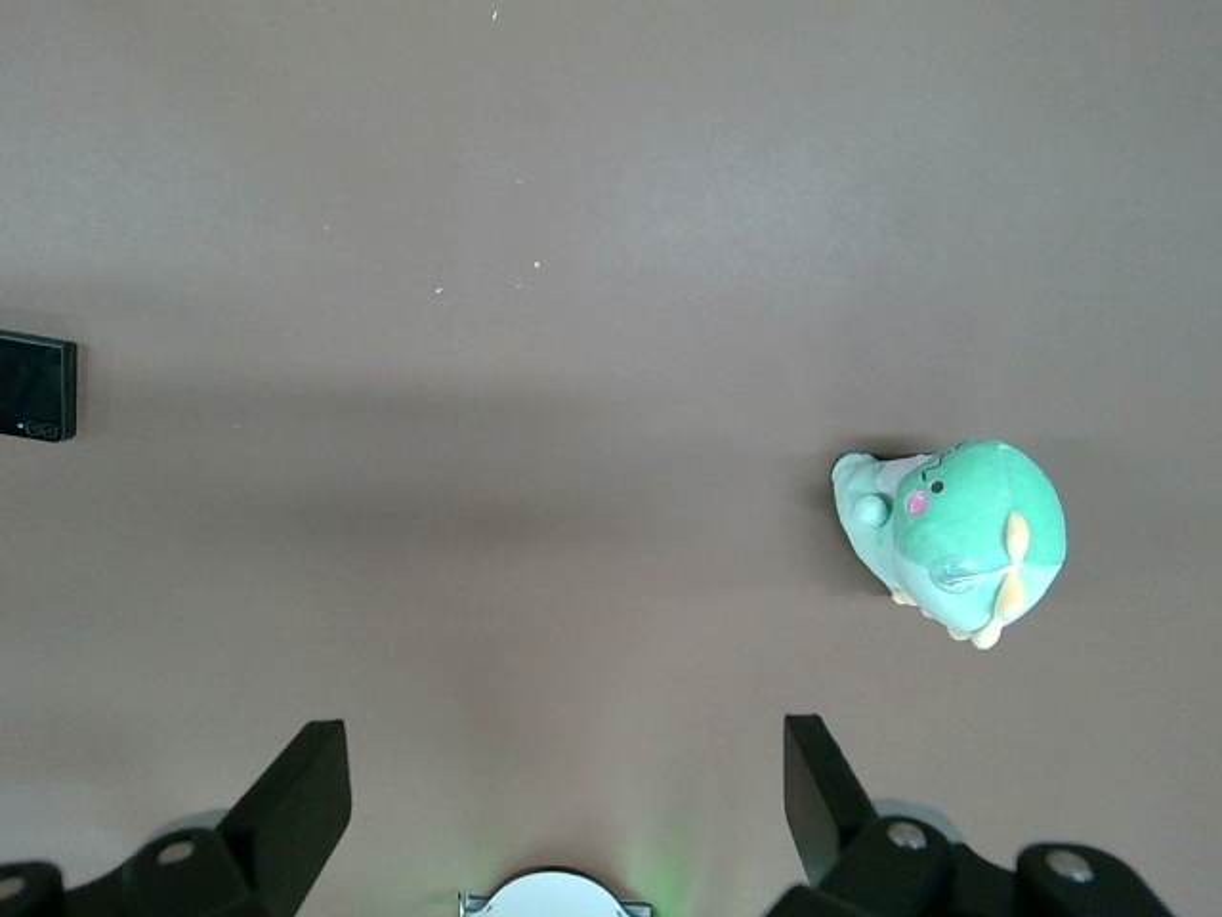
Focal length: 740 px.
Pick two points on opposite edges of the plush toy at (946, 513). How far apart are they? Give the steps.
Actual size ≈ 14.0 cm
Endpoints: (893, 460), (1035, 602)
Apparent size = √((1035 - 893)² + (602 - 460)²) = 201 px
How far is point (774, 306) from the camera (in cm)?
58.5
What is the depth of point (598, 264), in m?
0.58
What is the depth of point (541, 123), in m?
0.56
